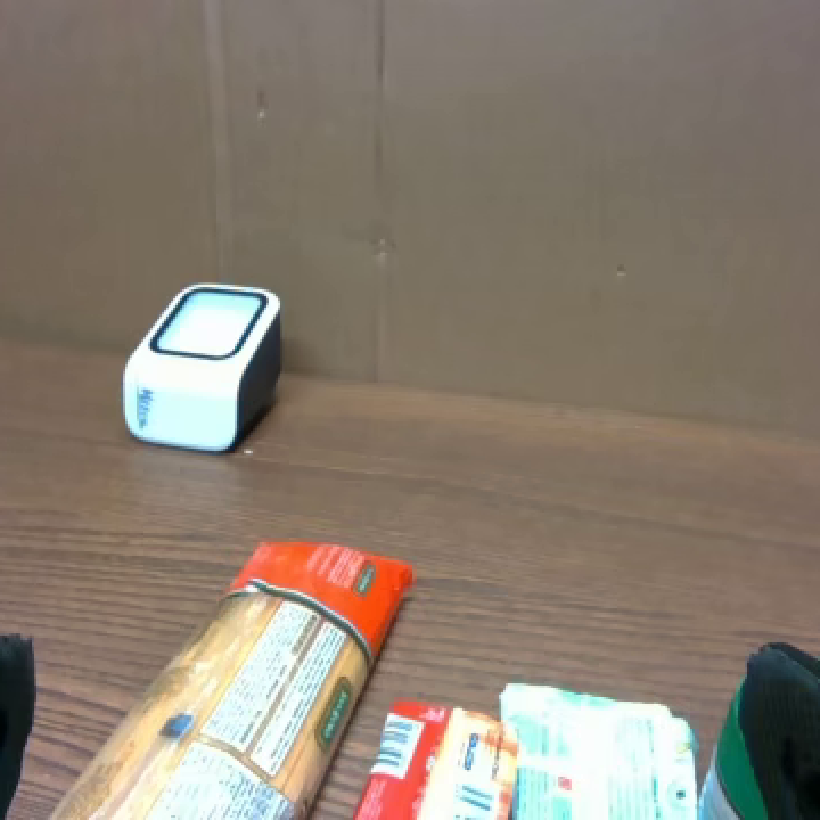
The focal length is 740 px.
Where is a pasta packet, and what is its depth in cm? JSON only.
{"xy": [249, 707], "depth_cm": 27.8}
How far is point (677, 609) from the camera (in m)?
0.389
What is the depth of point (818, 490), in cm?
50.3
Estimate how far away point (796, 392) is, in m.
0.567
